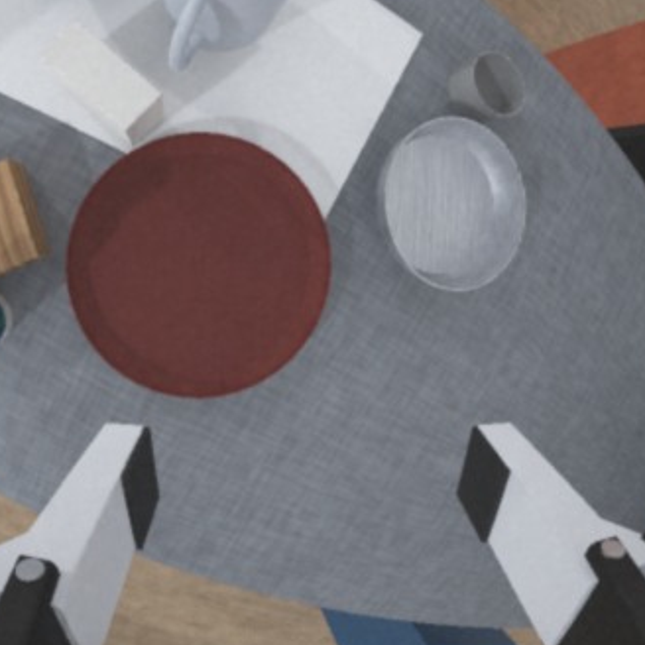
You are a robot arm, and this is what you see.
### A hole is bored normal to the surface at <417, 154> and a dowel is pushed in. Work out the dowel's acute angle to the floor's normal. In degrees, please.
~0°

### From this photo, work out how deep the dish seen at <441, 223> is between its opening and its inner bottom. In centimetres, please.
~3.4 cm

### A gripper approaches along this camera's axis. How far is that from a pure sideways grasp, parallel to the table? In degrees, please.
~68°

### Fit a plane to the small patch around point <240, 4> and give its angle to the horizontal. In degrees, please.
~89°

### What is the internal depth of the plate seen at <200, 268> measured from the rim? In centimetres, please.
~1.3 cm

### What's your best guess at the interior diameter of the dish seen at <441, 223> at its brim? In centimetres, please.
~14.3 cm

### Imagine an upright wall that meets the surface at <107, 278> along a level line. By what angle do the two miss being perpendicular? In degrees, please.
~0°

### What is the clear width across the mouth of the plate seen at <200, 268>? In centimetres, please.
~20.1 cm

